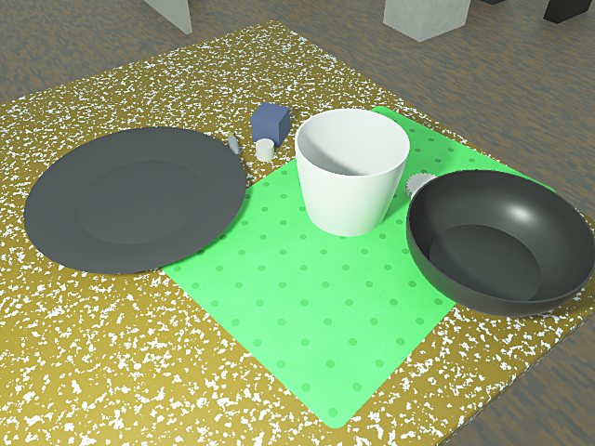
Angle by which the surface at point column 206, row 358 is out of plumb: 90°
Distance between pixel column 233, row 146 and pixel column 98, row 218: 8 in
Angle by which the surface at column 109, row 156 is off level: 17°
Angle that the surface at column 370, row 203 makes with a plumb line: 8°
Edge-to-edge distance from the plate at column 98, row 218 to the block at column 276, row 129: 2 in
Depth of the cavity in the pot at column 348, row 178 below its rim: 4 in
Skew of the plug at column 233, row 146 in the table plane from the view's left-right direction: 74°
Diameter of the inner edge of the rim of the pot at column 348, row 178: 5 in
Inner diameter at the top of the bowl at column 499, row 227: 7 in
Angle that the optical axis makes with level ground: 46°
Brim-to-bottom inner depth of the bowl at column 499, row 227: 2 in
